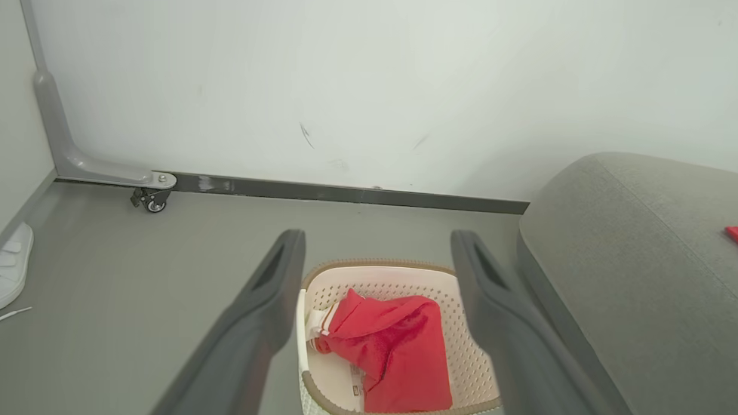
what is distance of the basket @ (385, 278) to the camera
a) 29 cm
b) 60 cm
b
Tell me whether the surface at (340, 115) is closer to the camera than the garment @ (394, 354).
a) Yes
b) No
b
Pick the farther one: the surface at (197, 294) or the grey seat @ (657, 289).
a) the grey seat @ (657, 289)
b) the surface at (197, 294)
b
Where along the depth axis is the surface at (597, 170), counting from the camera?
a) 35 cm
b) 10 cm
c) 18 cm
d) 65 cm
d
